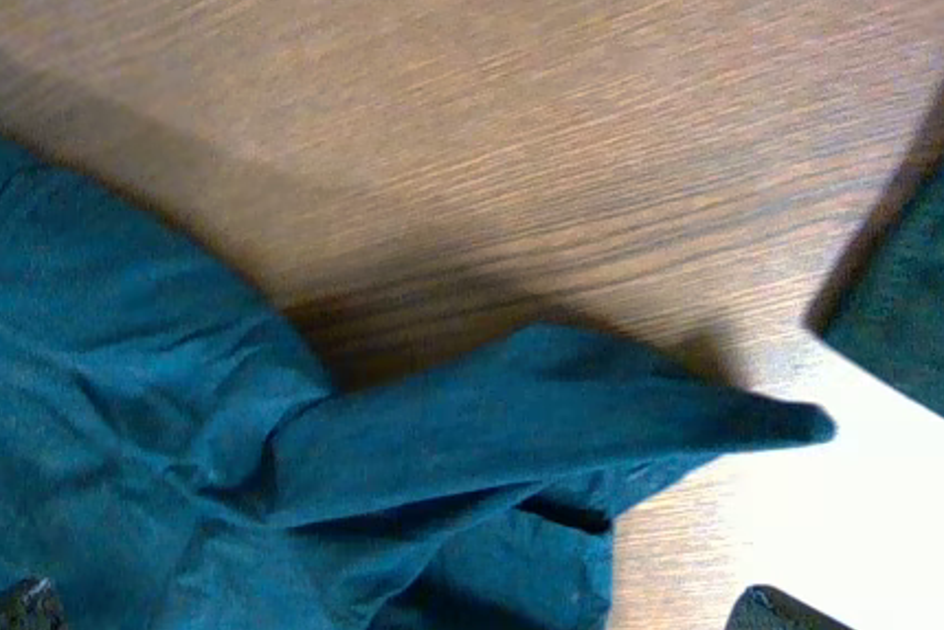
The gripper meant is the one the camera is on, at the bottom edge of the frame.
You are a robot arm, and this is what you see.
Prompt: For the navy cloth at <317, 547>, what's the left/right correction for the gripper? Use centimeters. No need to be exact. Format: JSON Positive means right.
Response: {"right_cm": -3}

Prompt: Would a 37 cm advance of the TCP along its approach vector fall short of the navy cloth at <317, 547>? Format: JSON
Response: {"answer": false}

